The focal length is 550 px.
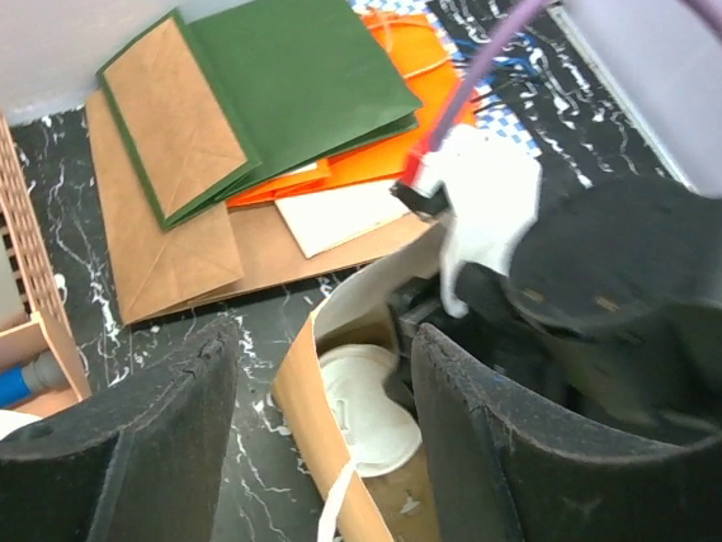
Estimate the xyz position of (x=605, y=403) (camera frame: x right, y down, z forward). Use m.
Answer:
(0.077, 0.042, 0.178)

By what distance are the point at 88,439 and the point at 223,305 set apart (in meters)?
0.449

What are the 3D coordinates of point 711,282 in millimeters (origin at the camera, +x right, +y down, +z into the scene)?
(81, 3, 130)

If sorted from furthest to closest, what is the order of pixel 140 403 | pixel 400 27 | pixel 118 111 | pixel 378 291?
pixel 400 27
pixel 118 111
pixel 378 291
pixel 140 403

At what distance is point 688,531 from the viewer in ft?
0.140

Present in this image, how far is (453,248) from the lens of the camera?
9.48 inches

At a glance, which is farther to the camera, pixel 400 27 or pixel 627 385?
pixel 400 27

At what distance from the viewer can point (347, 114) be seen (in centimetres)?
50.9

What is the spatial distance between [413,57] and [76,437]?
57.0 cm

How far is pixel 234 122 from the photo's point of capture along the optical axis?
478 mm

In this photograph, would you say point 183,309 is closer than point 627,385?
No

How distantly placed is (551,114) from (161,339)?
0.506m

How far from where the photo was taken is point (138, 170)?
494 mm

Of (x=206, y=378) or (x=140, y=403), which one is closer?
(x=140, y=403)

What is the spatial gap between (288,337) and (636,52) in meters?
0.563

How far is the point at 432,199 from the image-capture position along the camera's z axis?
0.235 m

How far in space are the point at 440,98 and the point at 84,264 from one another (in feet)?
1.261

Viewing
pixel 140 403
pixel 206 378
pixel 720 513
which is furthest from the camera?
pixel 206 378

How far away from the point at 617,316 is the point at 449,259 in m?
0.107

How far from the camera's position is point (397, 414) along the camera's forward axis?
371 mm

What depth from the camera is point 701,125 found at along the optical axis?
0.662 metres

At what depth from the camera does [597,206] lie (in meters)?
0.164

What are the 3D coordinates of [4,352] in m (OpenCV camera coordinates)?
(-0.275, 0.063, 0.405)
